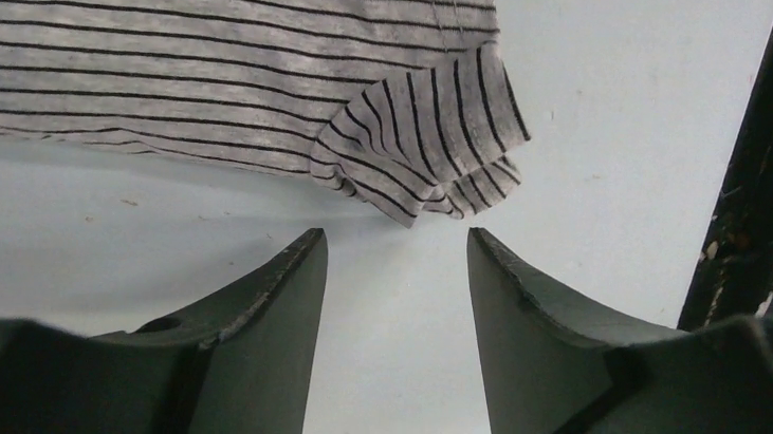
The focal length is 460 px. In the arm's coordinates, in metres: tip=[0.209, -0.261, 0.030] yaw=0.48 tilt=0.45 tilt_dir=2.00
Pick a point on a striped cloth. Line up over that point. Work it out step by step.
Striped cloth: pixel (277, 51)
Where the gripper would land: (395, 222)
Offset right in the image ≈ -0.035 m
Offset up in the image ≈ 0.059 m
Image right, in the arm's axes = (cos(yaw), sin(yaw)) = (cos(0.48), sin(0.48)) = (0.887, 0.462)
Image up, in the arm's axes = (-sin(yaw), cos(yaw)) = (-0.462, 0.887)
Move = offset right × image right + offset up × image up = -0.035 × (0.887, 0.462) + 0.059 × (-0.462, 0.887) = (-0.058, 0.036) m
Target = tip + move = (0.209, -0.261) + (-0.058, 0.036) = (0.151, -0.225) m
Distance to move = √((-0.058)² + 0.036²) = 0.068 m
Lined up to begin with (within 0.02 m)? 0.068 ≥ 0.02, so no
